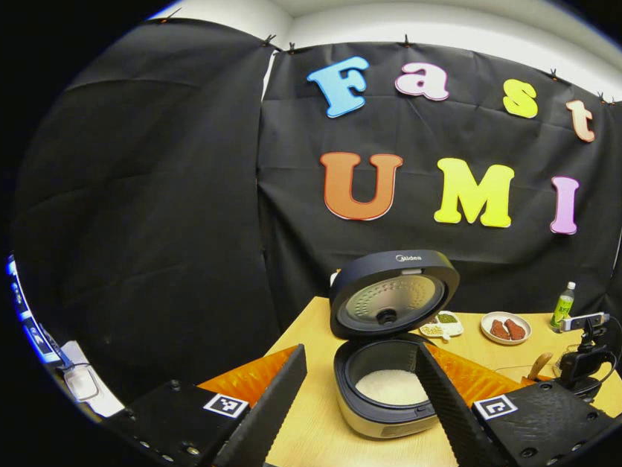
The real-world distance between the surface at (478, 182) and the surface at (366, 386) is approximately 85.6 centimeters.
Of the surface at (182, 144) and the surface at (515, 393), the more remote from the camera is the surface at (182, 144).
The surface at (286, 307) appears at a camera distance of 104.0 centimeters.
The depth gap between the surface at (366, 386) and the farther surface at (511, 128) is 22.5 centimeters.
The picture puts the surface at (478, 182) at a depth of 71.5 centimeters.
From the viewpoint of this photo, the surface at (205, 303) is 77.8 centimeters away.
